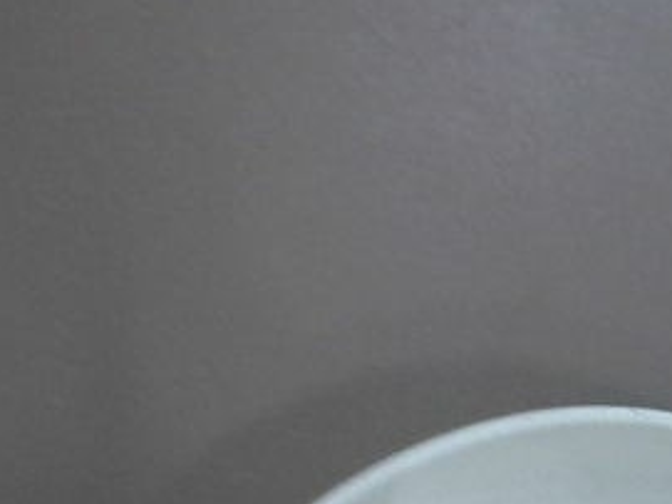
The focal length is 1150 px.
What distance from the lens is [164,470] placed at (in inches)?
8.41

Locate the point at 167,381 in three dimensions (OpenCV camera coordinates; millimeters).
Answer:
(-31, 24, 218)

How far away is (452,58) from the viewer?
0.26m

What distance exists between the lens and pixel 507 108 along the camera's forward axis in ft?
0.84

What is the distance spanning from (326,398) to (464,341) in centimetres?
3.3

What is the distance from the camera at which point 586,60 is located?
26.8 cm

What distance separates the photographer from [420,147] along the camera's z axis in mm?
248

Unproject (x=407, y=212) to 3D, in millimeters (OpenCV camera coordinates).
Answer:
(15, -8, 243)

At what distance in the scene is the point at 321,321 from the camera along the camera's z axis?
0.755 ft

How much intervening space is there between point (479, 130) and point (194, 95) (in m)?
0.06

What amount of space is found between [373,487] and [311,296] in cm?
4.9

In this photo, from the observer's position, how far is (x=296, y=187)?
0.24m

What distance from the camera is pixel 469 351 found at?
0.24 meters

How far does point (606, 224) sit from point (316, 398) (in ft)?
0.26

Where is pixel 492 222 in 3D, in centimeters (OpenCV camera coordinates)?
(3.4, -0.6, 24.8)

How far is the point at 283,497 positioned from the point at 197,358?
0.03 metres

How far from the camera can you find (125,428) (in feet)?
0.70
